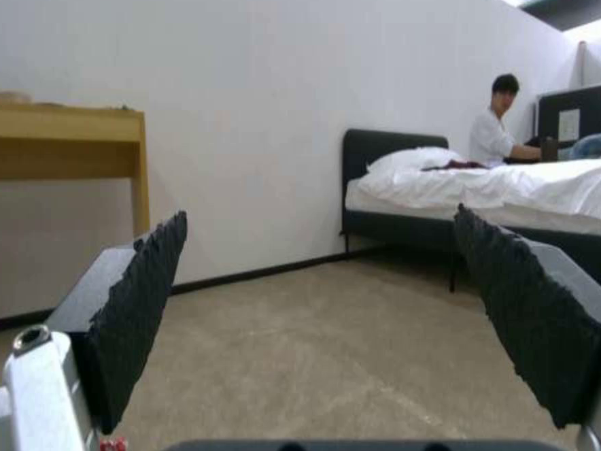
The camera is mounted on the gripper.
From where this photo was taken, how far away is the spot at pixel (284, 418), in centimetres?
101.0 cm
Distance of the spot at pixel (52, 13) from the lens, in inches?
66.3 in
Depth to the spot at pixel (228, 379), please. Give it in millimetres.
1216 mm
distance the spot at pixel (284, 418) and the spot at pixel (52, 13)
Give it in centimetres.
188.6 cm
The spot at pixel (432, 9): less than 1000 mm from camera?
no
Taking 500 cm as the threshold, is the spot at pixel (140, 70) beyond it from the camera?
no
